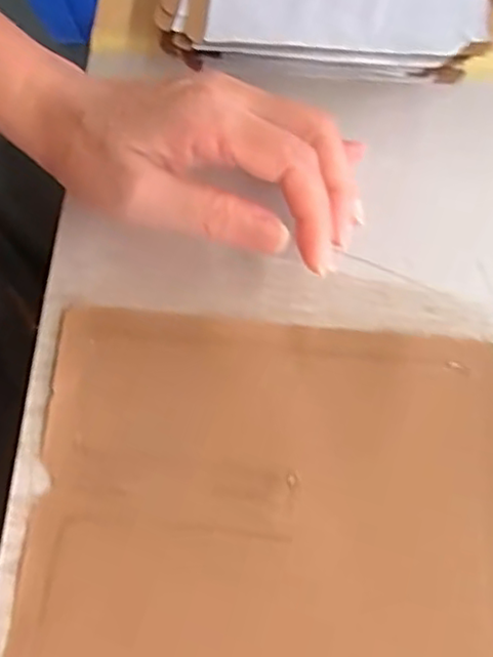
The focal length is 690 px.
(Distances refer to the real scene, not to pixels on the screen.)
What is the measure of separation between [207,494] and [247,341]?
0.065 m

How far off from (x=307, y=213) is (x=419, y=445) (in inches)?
4.23

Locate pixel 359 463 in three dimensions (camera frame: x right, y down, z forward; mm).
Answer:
(46, 54, 291)

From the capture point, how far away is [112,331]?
11.94 inches

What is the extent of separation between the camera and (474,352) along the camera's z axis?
0.304 meters

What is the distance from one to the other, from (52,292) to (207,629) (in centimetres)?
15.3

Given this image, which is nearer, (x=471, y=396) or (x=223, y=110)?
(x=223, y=110)

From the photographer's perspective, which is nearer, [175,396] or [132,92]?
[132,92]

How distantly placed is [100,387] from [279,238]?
0.103 metres

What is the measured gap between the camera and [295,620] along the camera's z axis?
280mm

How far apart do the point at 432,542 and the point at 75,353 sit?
0.547ft

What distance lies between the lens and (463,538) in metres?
0.288

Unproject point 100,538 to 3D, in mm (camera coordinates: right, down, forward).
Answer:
(-59, 83, 286)

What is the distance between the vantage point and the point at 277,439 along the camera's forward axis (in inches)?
11.61

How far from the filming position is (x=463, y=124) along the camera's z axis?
1.082 ft

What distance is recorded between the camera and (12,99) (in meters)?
0.274

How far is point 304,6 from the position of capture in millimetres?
309

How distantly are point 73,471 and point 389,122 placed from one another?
0.218 meters

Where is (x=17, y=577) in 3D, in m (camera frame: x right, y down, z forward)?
(-0.090, 0.097, 0.282)

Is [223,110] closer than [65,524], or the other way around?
[223,110]

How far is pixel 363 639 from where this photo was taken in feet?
0.911
